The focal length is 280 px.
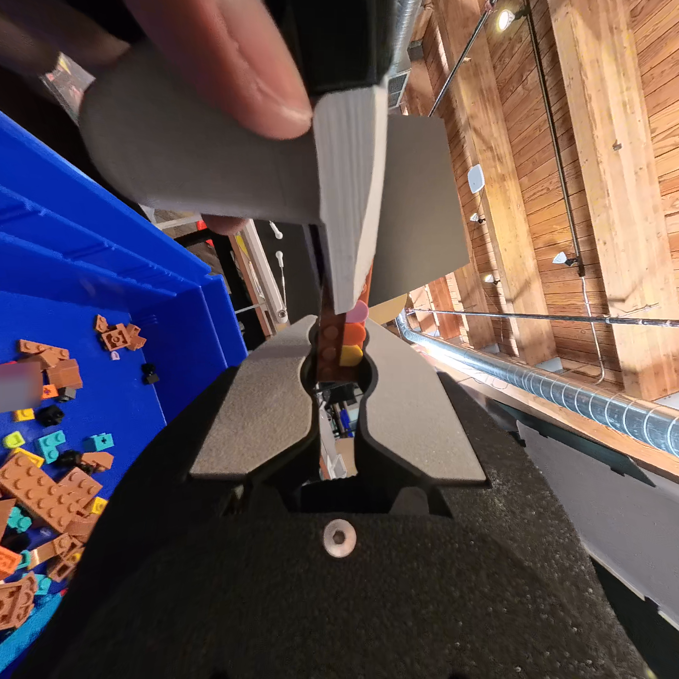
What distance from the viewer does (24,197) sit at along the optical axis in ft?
0.411

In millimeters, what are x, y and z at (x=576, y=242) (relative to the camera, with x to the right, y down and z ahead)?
(2160, -881, 2595)

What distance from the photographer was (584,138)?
195.6cm

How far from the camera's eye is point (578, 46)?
5.951 feet

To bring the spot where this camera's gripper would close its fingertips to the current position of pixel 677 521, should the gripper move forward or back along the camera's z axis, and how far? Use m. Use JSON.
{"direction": "forward", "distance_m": 0.172}

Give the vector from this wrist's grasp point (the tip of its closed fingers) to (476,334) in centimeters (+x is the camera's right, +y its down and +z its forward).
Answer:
(221.0, -8.0, 443.7)

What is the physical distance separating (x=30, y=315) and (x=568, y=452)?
0.650m

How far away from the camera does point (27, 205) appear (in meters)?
0.127

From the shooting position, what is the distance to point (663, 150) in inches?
73.06

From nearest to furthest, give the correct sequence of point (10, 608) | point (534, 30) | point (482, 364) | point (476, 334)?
point (10, 608), point (534, 30), point (482, 364), point (476, 334)

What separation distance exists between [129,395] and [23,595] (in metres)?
0.154

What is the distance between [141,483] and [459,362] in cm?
501.2

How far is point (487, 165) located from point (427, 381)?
152.16 inches

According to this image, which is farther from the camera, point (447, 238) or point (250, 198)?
point (447, 238)

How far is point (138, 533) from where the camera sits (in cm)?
5.3

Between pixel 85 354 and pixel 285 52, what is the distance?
0.274 m

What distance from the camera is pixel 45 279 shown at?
185 millimetres

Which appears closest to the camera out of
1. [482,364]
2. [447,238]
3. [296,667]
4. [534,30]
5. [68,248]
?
[296,667]

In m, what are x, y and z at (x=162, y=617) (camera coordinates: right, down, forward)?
(-0.025, 0.040, 0.041)

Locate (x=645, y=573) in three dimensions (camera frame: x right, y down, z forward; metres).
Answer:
(0.407, 0.311, 0.380)

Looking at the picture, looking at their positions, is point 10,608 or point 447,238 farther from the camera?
point 447,238

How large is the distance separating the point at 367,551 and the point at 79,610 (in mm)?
46

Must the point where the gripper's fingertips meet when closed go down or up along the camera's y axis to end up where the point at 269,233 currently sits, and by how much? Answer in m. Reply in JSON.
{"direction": "up", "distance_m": 0.147}

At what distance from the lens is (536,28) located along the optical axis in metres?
2.410

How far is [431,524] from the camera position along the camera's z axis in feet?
0.171

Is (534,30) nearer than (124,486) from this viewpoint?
No

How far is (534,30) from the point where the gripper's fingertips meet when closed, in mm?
3798
